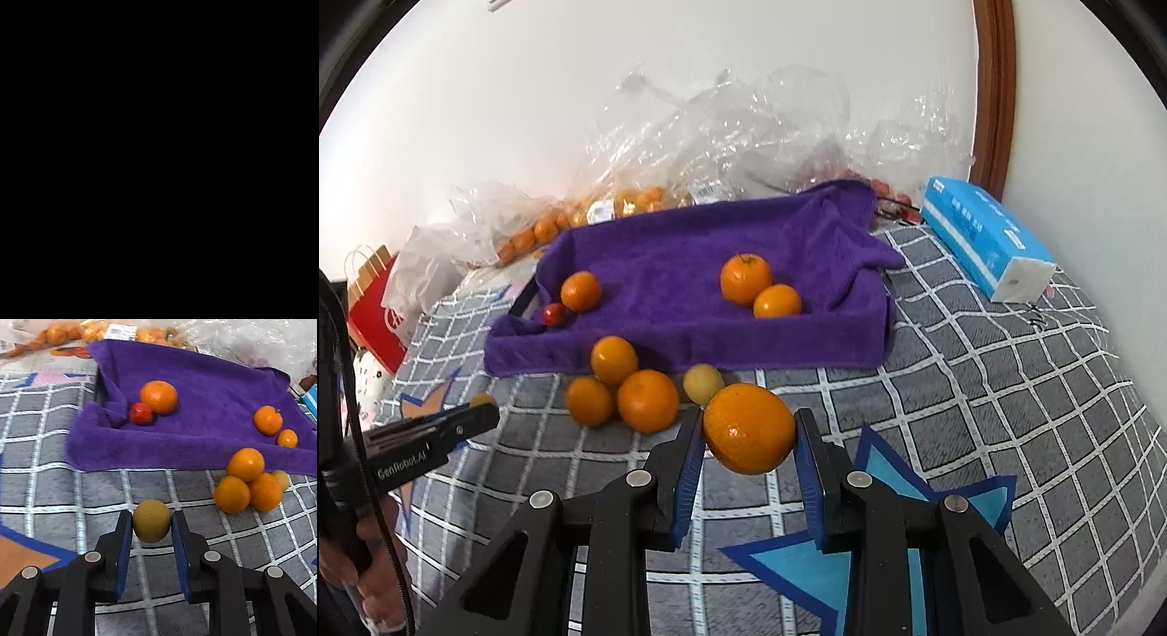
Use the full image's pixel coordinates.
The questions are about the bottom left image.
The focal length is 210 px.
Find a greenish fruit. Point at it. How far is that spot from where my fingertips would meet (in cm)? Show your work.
Where the fingertips would meet: at (150, 517), depth ≈ 13.1 cm
Greenish fruit: at (151, 520), depth ≈ 10.7 cm
Forward = object depth - fingertip depth = 10.7 - 13.1 = -2.4 cm
Right of the fingertips ≈ 0.1 cm
Down from the fingertips ≈ -0.5 cm
Straight-line distance = √(forward² + right² + down²) = √((-2.4)² + 0.1² + (-0.5)²) = 2.5 cm
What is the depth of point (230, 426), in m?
0.255
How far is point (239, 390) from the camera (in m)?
0.327
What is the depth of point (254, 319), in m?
0.285
